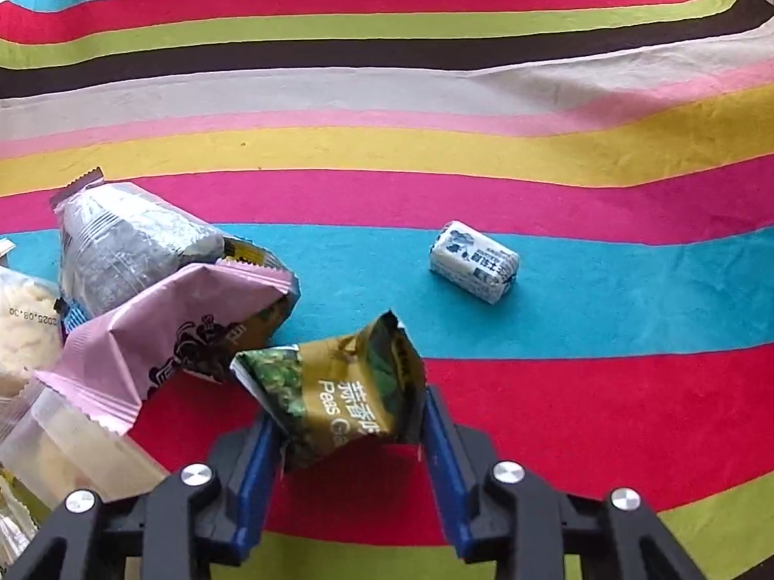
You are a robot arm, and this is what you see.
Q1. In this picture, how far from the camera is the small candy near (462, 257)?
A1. The depth is 15.5 cm.

